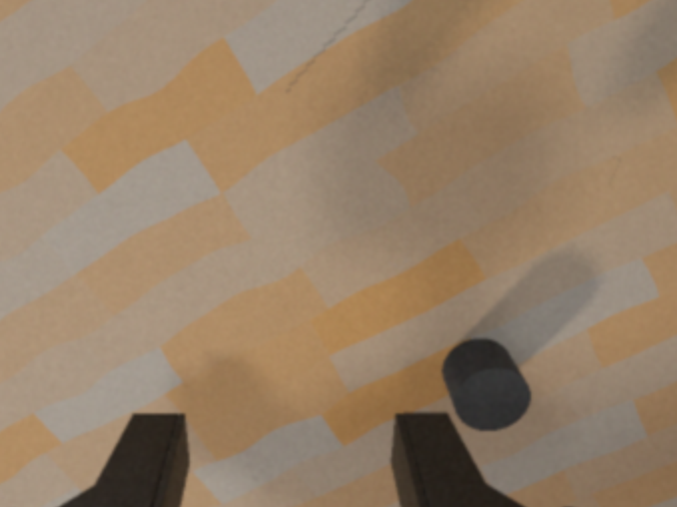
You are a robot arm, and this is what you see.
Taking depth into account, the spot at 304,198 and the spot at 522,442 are 9 centimeters apart.
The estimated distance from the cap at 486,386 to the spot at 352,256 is 4 centimeters.
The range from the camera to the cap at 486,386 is 14 centimeters.
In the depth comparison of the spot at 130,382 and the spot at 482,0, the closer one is the spot at 482,0.
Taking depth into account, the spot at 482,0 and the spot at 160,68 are 7 centimeters apart.
